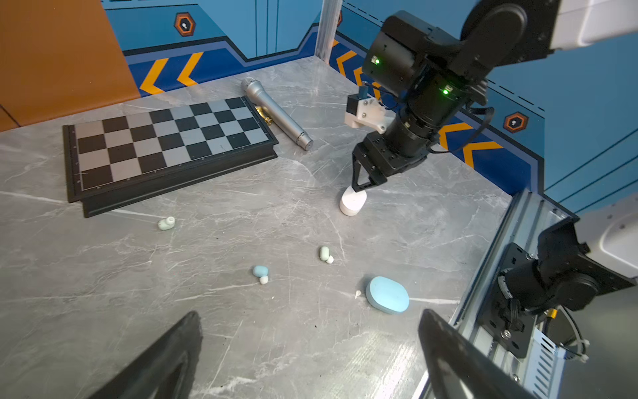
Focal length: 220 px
- the wireless bluetooth earbuds at (x=260, y=273) depth from viewpoint (cm): 31.9
- required lateral move for the wireless bluetooth earbuds at (x=260, y=273): left
